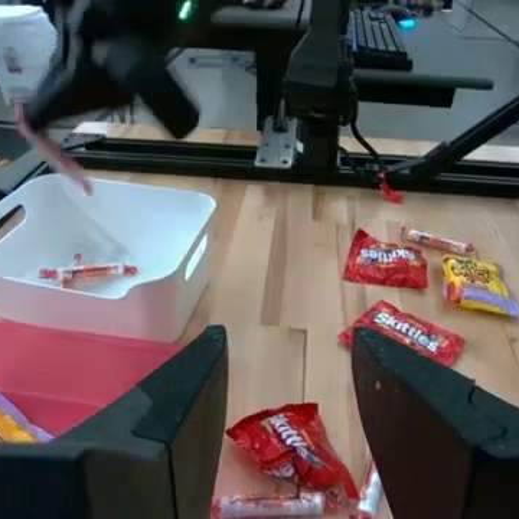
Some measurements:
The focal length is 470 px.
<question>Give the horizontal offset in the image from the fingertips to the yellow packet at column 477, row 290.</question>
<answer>I'd say 8 inches to the right.</answer>
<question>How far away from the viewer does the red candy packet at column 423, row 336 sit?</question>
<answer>It's roughly 16 inches from the lens.</answer>
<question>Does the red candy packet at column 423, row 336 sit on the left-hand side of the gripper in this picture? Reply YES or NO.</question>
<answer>NO</answer>
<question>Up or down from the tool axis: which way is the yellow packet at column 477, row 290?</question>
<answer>For pointing at the yellow packet at column 477, row 290, the required vertical shift in the gripper frame is down.</answer>
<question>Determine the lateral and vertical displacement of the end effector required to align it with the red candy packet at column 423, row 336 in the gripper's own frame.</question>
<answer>It's 5 inches to the right and 6 inches down in the gripper's frame.</answer>
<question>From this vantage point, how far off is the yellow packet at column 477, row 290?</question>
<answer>Its depth is about 17 inches.</answer>
